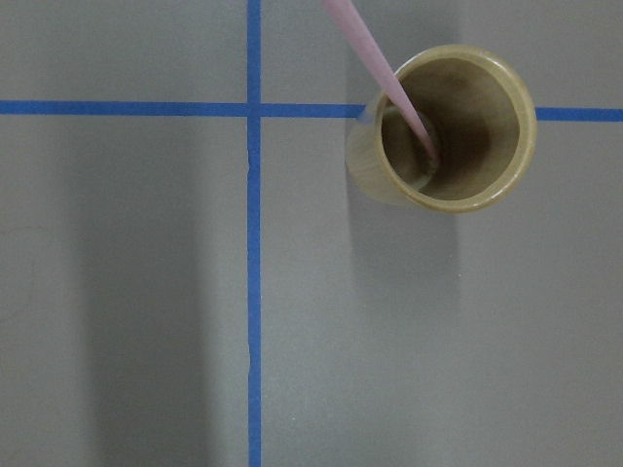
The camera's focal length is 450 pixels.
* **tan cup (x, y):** (449,126)
